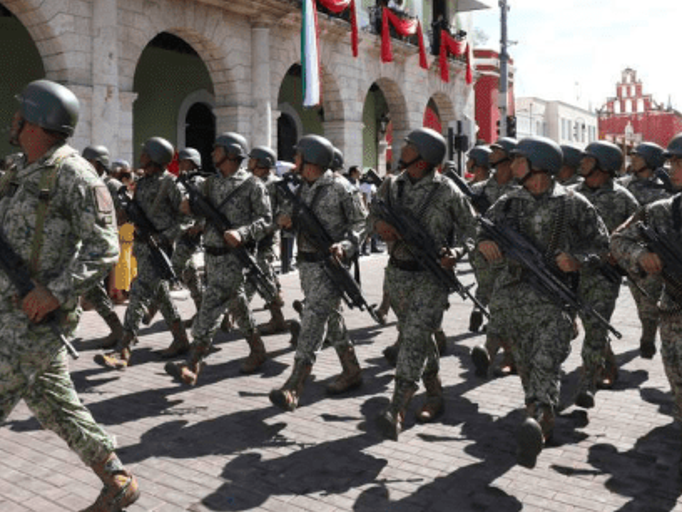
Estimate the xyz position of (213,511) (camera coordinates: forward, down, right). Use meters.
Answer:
(3.71, 1.22, -0.63)

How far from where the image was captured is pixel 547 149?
4.64 meters

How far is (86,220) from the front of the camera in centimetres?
302

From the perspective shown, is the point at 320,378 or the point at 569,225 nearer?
the point at 569,225

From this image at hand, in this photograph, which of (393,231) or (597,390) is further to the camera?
(597,390)

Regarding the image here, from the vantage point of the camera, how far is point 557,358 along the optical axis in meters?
4.52

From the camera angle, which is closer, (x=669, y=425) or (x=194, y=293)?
(x=669, y=425)

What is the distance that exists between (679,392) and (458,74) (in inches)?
815

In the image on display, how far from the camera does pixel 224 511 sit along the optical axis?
3.72 meters

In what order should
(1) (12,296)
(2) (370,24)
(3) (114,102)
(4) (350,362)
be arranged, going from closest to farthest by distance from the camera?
(1) (12,296), (4) (350,362), (3) (114,102), (2) (370,24)

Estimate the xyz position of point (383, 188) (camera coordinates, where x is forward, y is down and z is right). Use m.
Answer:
(5.24, -0.49, 0.29)

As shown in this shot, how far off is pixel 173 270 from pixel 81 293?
3.64 meters

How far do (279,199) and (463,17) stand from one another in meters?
23.7

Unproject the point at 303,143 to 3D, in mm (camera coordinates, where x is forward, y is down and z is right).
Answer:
(5517, -859, -291)

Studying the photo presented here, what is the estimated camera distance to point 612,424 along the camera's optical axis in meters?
5.28

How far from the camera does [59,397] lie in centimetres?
321

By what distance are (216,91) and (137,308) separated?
955 centimetres

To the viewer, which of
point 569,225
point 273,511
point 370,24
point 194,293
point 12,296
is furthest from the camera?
point 370,24

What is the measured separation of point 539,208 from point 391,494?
1936mm

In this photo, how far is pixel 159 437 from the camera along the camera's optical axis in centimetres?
468

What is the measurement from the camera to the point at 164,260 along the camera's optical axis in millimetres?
6445

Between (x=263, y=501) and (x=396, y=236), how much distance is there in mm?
1877

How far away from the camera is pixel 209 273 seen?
604 centimetres
